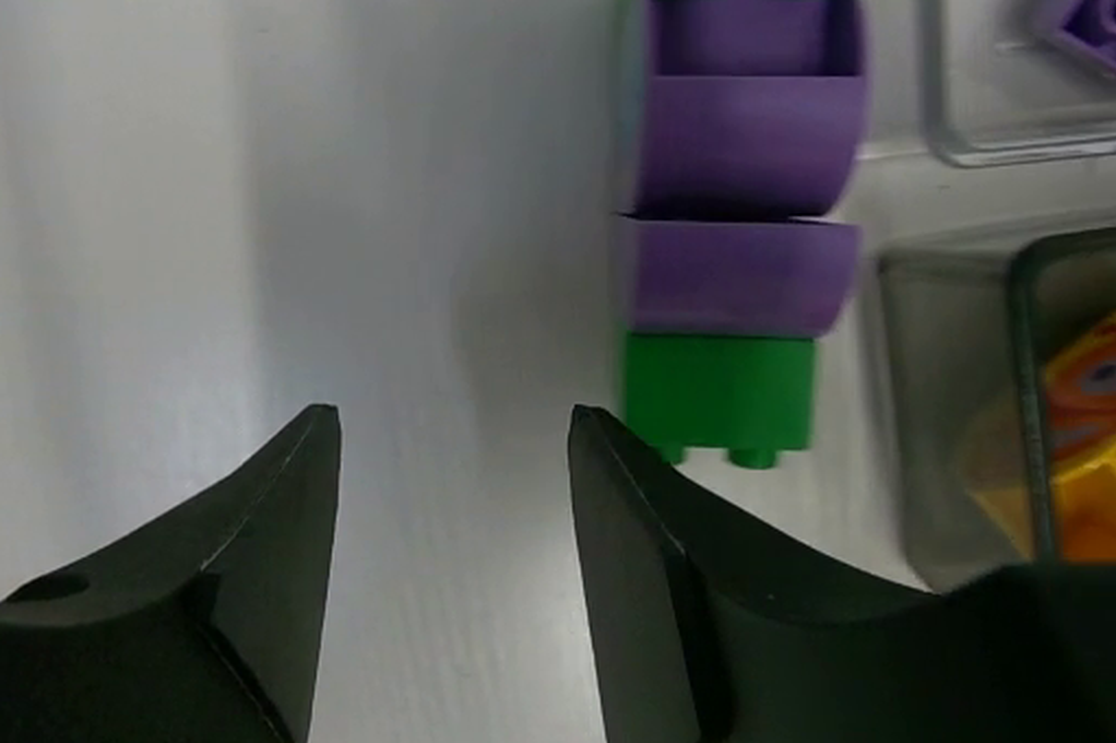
Prompt: Before I do anything, I need to know how wide the long green lego at (697, 392) is. Reply in plain English.
Response: I'd say 1.8 centimeters.

Prompt: How long is the long green lego at (697, 392), measured along its longest visible side? Reply in plain English.
Response: That's around 3.1 centimeters.

Prompt: If you measured the purple brick at (717, 278) with a tape, what would you get along its longest side? Reply in plain English.
Response: I'd guess 3.3 centimeters.

